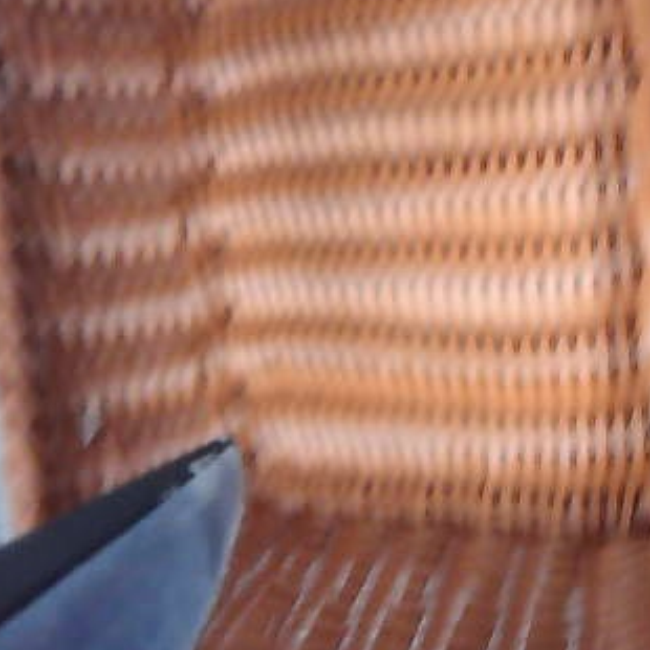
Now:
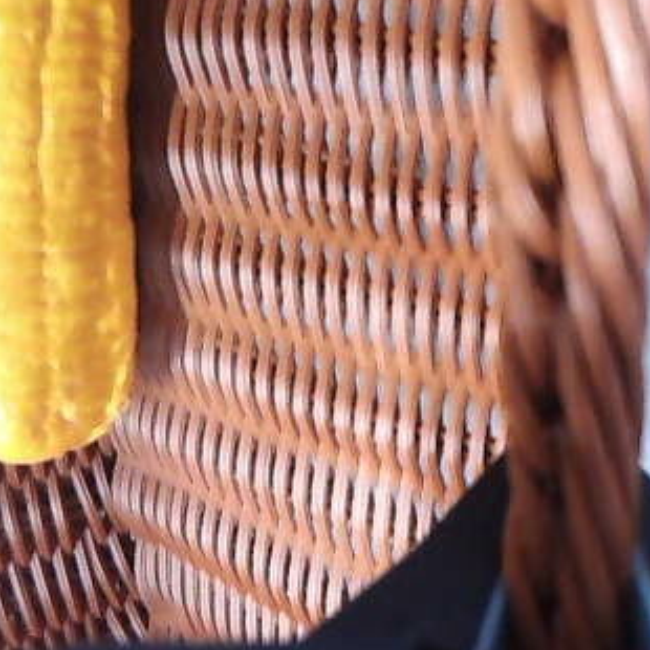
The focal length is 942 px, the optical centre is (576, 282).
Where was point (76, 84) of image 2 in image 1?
out of view
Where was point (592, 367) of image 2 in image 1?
moved
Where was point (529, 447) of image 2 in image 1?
moved
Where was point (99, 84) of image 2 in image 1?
out of view
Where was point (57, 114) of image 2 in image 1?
out of view
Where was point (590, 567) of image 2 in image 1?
on the gripper
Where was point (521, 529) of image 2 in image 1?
on the gripper
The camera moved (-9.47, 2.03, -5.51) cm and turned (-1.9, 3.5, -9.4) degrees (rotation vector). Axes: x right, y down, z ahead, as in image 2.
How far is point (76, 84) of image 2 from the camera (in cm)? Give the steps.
In image 1: out of view, so can't triangulate
Depth ~ 19.2 cm
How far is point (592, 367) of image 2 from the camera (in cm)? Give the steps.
In image 1: it moved, so can't triangulate
Depth ~ 8.8 cm
